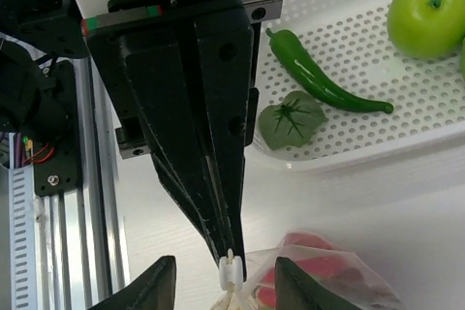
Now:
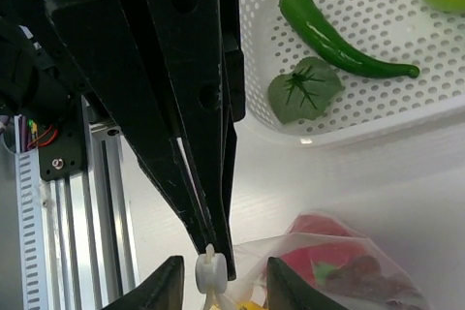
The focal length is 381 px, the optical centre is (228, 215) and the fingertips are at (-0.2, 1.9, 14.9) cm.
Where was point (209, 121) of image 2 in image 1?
[234, 145]
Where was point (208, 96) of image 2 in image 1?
[235, 125]
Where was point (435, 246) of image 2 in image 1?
[410, 261]
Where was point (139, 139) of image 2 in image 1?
[176, 158]
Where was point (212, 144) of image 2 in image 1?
[236, 164]
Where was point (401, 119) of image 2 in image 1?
[379, 150]
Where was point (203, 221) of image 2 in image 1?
[224, 228]
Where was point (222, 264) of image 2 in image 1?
[240, 266]
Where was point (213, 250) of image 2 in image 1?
[232, 253]
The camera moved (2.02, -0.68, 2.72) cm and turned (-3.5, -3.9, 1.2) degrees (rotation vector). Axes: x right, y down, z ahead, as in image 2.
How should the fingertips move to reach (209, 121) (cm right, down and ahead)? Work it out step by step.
Match in image 1: (234, 145)
Lens distortion: small
Without the rotation = (234, 145) rotated by (3.5, 3.9, -1.2) degrees = (259, 120)
Shift in x = 259 - 209 = 50 px
Pixels from centre = 259 - 228 = 31 px
Depth = (focal length * move right - pixels from centre * move ahead) / shift = (381 * 2.02 - 31 * 2.72) / 50 = (769.62 - 84.32) / 50 = 685.3 / 50 = 13.7 cm
Right of the camera = (x - centre x) * depth / focal length = (209 - 228) * 13.7 / 381 = -0.7 cm
Down from the camera = (y - centre y) * depth / focal length = (121 - 215) * 13.7 / 381 = -3.4 cm
Offset = (right, down, depth) - fingertips = (-0.7, -3.4, 13.7) - (-0.2, 1.9, 14.9) = (-0.5, -5.3, -1.2) cm
Between the fingers? no
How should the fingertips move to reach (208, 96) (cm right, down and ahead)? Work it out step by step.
Match in image 1: (235, 125)
Lens distortion: small
Without the rotation = (235, 125) rotated by (3.5, 3.9, -1.2) degrees = (259, 99)
Shift in x = 259 - 208 = 51 px
Pixels from centre = 259 - 228 = 31 px
Depth = (focal length * move right - pixels from centre * move ahead) / shift = (381 * 2.02 - 31 * 2.72) / 51 = (769.62 - 84.32) / 51 = 685.3 / 51 = 13.4 cm
Right of the camera = (x - centre x) * depth / focal length = (208 - 228) * 13.4 / 381 = -0.7 cm
Down from the camera = (y - centre y) * depth / focal length = (96 - 215) * 13.4 / 381 = -4.2 cm
Offset = (right, down, depth) - fingertips = (-0.7, -4.2, 13.4) - (-0.2, 1.9, 14.9) = (-0.5, -6.1, -1.5) cm
Between the fingers? no
